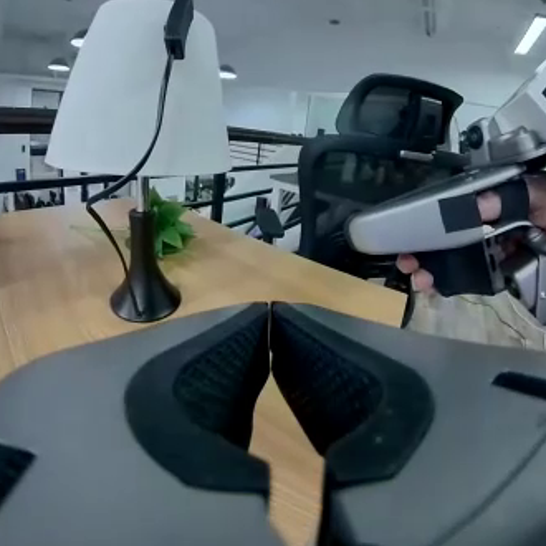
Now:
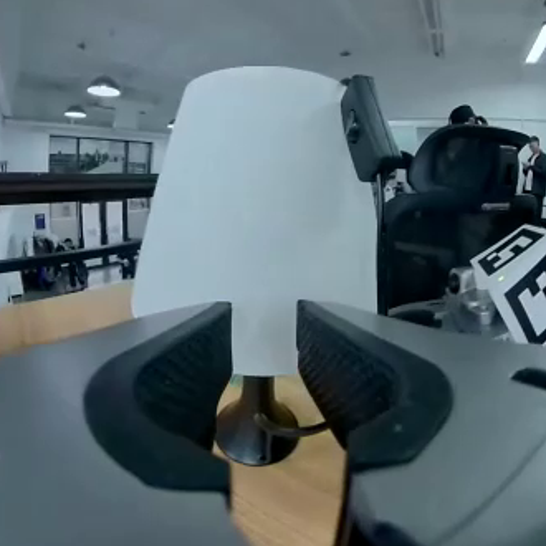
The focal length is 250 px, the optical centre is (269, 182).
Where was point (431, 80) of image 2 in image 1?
[418, 58]
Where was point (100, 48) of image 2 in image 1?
[85, 1]
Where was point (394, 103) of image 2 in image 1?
hidden
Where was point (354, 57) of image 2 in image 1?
[343, 26]
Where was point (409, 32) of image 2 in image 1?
[401, 7]
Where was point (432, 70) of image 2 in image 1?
[421, 48]
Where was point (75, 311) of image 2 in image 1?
[36, 221]
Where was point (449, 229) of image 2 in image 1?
[370, 179]
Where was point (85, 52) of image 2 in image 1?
[70, 4]
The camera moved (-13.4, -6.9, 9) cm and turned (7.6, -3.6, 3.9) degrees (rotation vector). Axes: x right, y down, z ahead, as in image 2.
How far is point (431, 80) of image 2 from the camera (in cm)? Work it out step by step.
In image 1: (418, 58)
Lens distortion: too large to triangulate
Estimated depth: about 435.0 cm
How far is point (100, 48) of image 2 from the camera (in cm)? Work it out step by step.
In image 1: (85, 1)
Lens distortion: too large to triangulate
Estimated depth: about 428.7 cm
